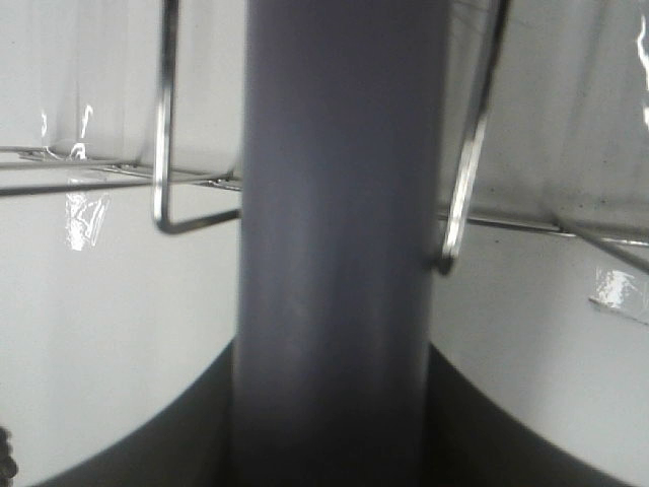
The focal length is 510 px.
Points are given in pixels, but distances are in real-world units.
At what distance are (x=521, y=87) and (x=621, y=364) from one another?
0.089 metres

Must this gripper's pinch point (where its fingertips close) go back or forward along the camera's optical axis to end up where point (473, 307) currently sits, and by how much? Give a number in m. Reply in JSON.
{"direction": "forward", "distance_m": 0.042}

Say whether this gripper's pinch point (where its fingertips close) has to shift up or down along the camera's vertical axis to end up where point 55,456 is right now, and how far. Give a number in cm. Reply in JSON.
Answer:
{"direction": "down", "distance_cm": 6.8}

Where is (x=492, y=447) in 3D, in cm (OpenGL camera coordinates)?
(2.2, -2.9, -6.7)

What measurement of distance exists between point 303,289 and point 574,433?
0.455 feet

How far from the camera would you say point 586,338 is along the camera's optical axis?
15.6cm

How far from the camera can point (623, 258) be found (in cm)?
14.8

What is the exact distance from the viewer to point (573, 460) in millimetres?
65

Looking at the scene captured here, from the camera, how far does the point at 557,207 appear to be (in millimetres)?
149

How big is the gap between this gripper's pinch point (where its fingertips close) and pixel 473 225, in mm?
66

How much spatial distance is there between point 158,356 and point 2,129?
10.3 centimetres

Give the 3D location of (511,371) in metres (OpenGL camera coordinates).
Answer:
(0.060, -0.047, -0.164)

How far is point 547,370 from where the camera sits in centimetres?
16.1

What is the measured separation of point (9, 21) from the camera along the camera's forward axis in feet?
0.588

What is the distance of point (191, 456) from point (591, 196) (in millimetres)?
129

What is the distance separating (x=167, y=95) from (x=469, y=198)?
0.343 feet

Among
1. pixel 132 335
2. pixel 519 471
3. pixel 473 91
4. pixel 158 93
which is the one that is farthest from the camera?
pixel 132 335

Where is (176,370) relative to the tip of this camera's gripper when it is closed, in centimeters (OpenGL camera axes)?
(-5.7, -2.4, -7.6)

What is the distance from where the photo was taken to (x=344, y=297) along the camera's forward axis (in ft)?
0.222

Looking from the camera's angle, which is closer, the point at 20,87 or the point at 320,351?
the point at 320,351

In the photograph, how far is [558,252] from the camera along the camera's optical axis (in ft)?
0.499

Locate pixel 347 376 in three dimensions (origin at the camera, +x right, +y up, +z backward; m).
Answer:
(0.003, -0.021, -0.070)

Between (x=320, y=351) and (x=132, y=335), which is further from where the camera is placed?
(x=132, y=335)

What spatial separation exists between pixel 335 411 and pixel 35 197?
6.67 inches

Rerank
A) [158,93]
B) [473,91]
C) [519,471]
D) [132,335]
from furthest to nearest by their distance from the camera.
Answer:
[132,335] > [158,93] > [473,91] > [519,471]

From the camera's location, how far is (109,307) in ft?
0.646
